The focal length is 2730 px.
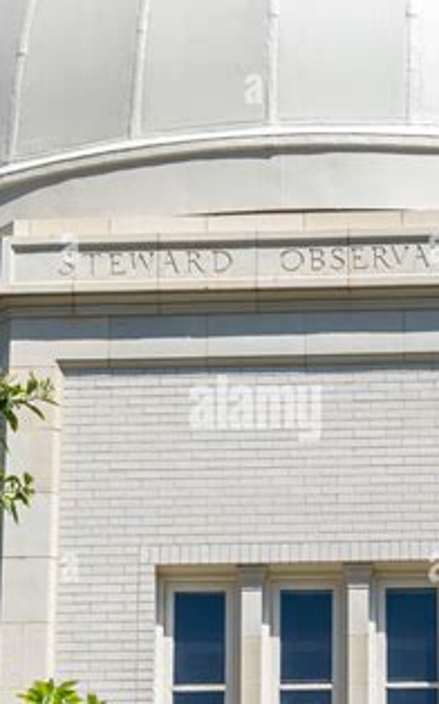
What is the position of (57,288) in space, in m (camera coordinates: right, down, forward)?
(-1.31, -0.51, 22.04)

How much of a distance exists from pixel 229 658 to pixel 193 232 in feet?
11.7

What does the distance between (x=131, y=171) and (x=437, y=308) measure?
12.1ft

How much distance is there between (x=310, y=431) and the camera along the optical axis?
21.4 meters

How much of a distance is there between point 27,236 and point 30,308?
674 mm

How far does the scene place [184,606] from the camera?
69.7ft

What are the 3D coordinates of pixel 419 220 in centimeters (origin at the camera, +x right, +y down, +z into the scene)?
(163, -107, 2226)

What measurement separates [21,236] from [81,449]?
1.99 meters

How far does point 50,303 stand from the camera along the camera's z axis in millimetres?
22055

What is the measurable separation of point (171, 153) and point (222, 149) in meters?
0.46

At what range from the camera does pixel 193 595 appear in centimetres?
2127

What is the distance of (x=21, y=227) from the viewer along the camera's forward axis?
2282cm

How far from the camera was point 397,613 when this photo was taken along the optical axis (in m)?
21.1

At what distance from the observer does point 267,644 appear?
2089 centimetres

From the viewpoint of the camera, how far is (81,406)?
21736 mm

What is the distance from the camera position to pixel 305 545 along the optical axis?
21043 millimetres

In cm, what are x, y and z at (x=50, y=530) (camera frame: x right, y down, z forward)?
(-132, 139, 2123)

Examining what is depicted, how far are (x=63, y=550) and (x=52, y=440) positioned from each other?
89 cm
